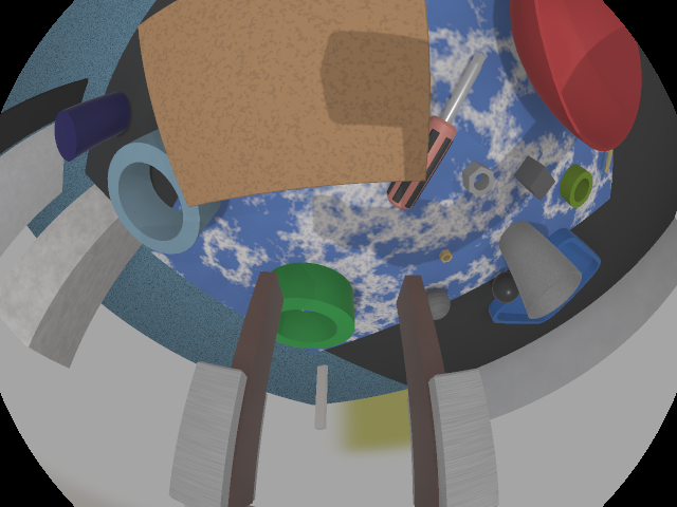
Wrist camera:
Please tell me whether the ball seen at <438, 303> or the box seen at <289, 93> is farther from the camera. Use a full sentence.

Of the ball seen at <438, 303> and the box seen at <289, 93>, the camera is farther from the ball.

please estimate depth for the screwdriver seen at <437, 139>
Use a full sentence.

The depth of the screwdriver seen at <437, 139> is 5.3 inches.

Of the two, the nut seen at <481, 183> and point <309, 247>, which is closest to the camera? Use a full sentence.

In the depth comparison of the nut seen at <481, 183> and point <309, 247>, the closer one is the nut seen at <481, 183>.

What's the range from the camera to the cube seen at <534, 177>? Use a full sentence.

The scene depth at the cube seen at <534, 177> is 5.6 inches.

